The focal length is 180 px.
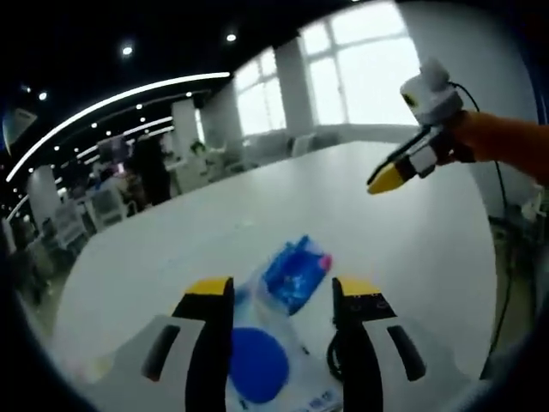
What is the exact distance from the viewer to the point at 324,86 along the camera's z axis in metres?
2.266

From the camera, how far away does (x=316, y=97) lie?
245.8cm

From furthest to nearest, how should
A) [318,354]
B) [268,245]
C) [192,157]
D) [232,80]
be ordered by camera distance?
[232,80] > [192,157] > [268,245] > [318,354]

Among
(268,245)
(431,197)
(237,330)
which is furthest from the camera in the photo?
(431,197)

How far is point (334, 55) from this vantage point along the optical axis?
188.6 centimetres

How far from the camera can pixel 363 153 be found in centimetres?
114.5

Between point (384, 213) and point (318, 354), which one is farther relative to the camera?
point (384, 213)

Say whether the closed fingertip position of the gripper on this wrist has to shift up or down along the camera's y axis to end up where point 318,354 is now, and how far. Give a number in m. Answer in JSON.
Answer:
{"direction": "down", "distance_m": 0.127}

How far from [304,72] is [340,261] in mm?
2996

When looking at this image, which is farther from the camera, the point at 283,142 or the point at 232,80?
the point at 232,80

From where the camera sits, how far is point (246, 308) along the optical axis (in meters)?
0.226

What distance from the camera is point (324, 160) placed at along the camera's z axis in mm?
1053

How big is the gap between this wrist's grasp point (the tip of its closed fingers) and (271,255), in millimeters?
230

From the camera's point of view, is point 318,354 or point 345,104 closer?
point 318,354

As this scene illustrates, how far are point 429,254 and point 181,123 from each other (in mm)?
5999

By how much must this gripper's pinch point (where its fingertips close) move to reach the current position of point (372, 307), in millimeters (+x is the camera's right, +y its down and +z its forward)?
(49, 3, -52)

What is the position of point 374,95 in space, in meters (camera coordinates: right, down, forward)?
(1.172, -1.335, 1.792)

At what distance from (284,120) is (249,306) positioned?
3.318m

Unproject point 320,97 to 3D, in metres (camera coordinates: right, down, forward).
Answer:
(0.595, -1.595, 2.418)

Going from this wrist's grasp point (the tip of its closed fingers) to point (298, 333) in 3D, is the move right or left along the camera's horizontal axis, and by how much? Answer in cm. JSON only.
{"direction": "right", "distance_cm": 2.3}

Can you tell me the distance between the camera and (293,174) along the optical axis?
871mm

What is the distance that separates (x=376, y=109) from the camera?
186.6 cm

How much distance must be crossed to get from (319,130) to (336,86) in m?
0.765

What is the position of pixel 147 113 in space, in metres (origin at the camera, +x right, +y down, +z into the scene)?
(-4.324, -2.827, 4.148)

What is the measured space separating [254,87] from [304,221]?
3.965 meters

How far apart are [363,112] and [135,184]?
3.285 m

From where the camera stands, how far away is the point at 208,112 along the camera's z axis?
18.000 ft
